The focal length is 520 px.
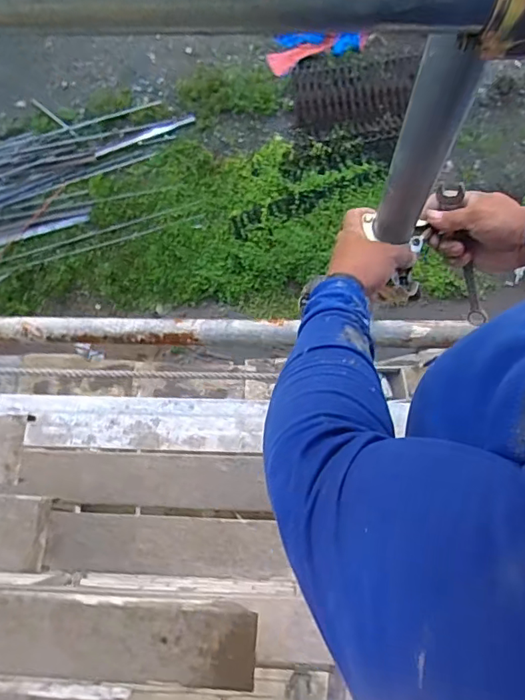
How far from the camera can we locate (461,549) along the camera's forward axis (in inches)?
7.32

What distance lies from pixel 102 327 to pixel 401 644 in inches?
33.01

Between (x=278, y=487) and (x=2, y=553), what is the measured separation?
0.973m

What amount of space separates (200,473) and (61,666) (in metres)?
0.544

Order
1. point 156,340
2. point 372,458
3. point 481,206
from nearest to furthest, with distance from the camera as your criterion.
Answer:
1. point 372,458
2. point 481,206
3. point 156,340

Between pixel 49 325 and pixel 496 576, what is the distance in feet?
3.091

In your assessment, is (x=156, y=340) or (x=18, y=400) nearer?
(x=156, y=340)

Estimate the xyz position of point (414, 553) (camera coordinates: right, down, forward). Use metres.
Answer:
(0.061, 0.081, 0.205)

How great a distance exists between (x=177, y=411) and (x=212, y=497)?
266 mm

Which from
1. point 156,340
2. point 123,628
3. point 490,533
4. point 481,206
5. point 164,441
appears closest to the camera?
point 490,533

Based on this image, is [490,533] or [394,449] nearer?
[490,533]

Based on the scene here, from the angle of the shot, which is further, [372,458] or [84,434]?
[84,434]

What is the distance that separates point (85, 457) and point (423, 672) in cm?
139.0

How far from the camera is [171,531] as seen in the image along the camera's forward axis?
1.418m

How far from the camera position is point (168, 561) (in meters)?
1.412

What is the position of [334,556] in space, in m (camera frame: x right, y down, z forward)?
(0.036, 0.101, 0.251)

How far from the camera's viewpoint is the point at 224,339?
90.8 centimetres

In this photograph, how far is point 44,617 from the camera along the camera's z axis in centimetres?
105.9

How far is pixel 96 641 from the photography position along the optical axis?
105.6 cm

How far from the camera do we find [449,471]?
244mm

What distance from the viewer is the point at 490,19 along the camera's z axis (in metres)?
0.241

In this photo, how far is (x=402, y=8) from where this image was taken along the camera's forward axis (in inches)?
9.33

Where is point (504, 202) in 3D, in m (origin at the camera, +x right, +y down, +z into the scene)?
(0.286, -0.173, 0.597)
